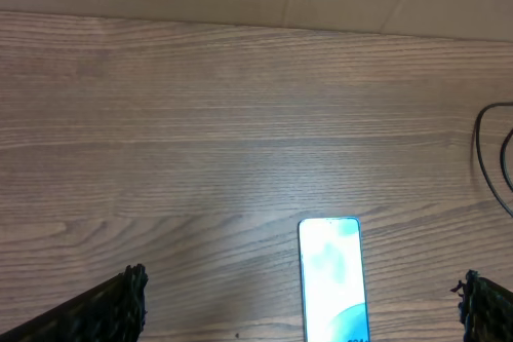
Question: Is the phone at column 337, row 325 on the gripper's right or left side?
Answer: right

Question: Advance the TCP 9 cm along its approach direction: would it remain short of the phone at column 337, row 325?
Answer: Yes.

